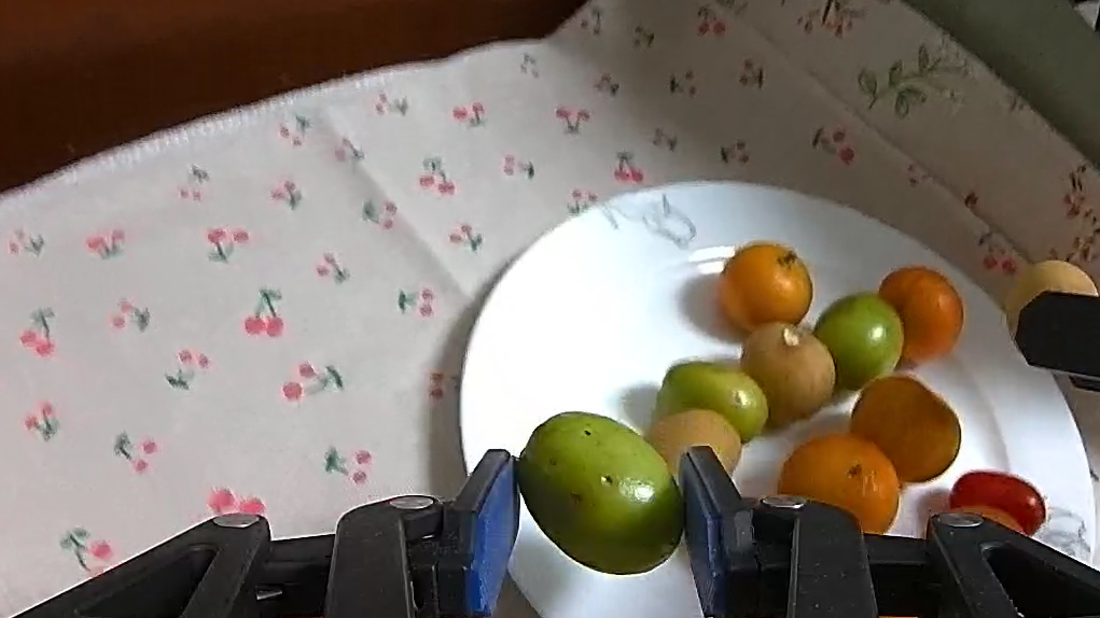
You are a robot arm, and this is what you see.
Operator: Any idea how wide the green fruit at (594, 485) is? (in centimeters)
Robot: ~3.5 cm
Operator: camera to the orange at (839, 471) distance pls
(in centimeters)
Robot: ~19.9 cm
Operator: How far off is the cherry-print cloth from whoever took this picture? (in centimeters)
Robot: ~23.3 cm
